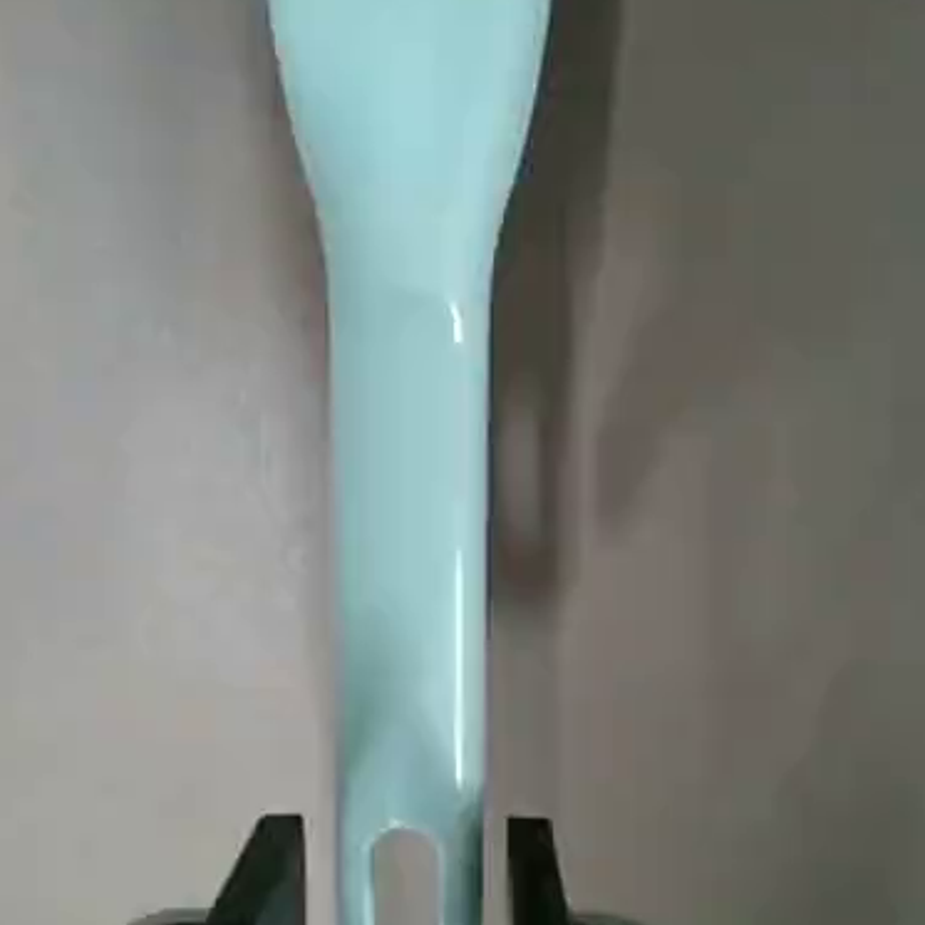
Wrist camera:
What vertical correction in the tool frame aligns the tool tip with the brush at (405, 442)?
6.8 cm up
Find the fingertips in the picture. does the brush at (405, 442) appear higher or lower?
higher
